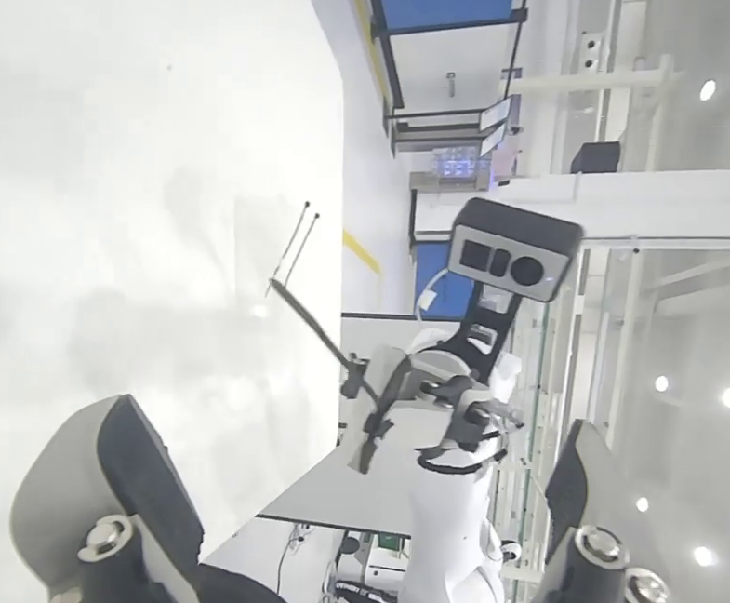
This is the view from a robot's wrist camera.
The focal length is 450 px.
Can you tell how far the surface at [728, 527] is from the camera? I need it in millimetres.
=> 3114 mm.
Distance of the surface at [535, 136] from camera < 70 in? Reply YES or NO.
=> NO.
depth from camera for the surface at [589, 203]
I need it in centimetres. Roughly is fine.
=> 393 cm.
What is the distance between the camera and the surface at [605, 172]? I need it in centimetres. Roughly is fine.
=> 404 cm.
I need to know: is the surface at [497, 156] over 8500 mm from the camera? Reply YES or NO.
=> NO.
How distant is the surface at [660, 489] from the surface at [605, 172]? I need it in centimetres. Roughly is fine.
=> 305 cm.
